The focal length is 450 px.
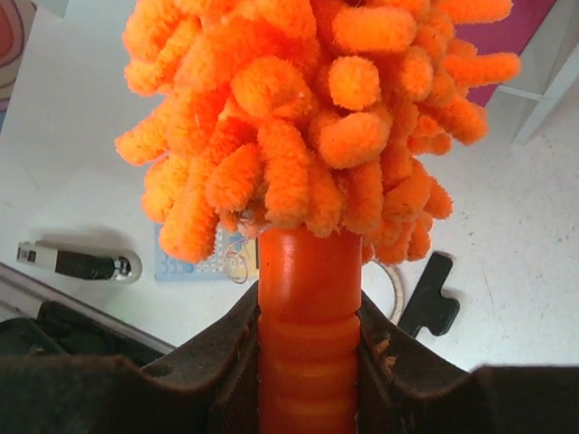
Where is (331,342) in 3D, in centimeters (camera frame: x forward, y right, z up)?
(10.1, 1.0, -2.9)

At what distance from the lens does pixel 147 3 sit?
9.2cm

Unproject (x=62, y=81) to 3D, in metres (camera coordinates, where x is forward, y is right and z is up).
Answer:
(0.581, -0.285, 0.170)

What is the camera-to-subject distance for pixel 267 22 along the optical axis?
85 millimetres

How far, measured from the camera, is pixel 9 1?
63.5cm

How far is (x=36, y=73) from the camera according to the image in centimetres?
59.7

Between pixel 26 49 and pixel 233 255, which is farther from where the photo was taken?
pixel 26 49

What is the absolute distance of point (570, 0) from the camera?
279 millimetres

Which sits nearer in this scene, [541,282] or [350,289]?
[350,289]

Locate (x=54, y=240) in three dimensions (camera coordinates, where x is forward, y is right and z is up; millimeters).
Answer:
(564, -291, -30)

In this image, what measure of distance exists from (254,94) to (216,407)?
0.175 feet

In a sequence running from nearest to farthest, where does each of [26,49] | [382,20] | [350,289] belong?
[382,20], [350,289], [26,49]

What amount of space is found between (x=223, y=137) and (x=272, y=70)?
0.02 meters

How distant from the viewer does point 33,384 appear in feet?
0.11

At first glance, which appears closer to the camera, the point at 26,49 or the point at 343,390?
the point at 343,390

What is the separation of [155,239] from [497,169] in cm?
36.9

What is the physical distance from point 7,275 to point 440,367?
2.107 ft

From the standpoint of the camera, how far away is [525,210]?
1.282 feet

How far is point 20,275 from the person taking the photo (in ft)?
1.90

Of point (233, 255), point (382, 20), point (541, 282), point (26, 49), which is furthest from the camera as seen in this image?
point (26, 49)

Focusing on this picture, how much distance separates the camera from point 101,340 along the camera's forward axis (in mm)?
505

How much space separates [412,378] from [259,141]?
0.172 feet

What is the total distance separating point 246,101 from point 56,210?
1.835 ft
